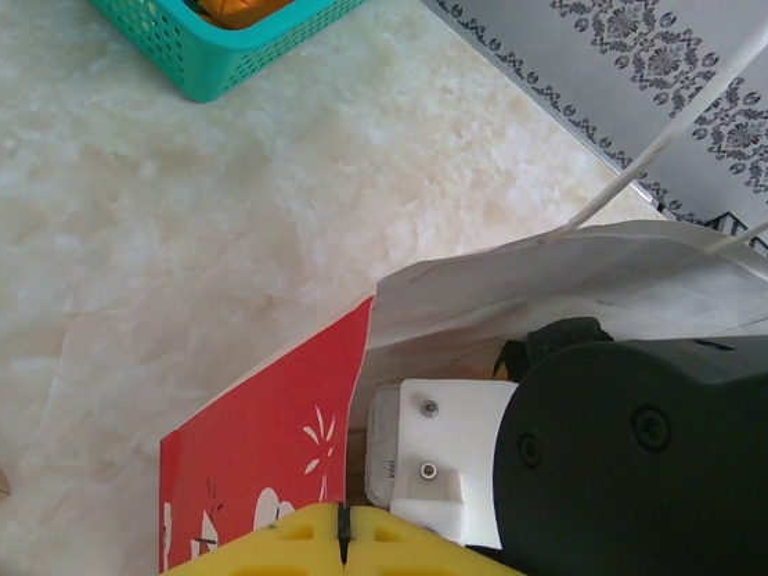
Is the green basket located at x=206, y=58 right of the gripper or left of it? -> left
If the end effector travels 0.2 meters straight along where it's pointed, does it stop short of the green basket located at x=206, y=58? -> yes
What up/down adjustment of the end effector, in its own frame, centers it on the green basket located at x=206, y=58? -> 0.080 meters up
